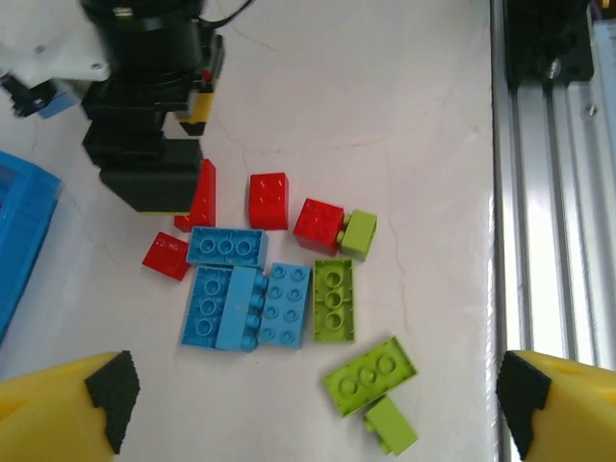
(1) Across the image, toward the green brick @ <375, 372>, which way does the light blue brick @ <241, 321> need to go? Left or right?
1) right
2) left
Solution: 1) right
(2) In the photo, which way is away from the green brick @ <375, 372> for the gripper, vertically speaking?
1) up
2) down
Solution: 1) up
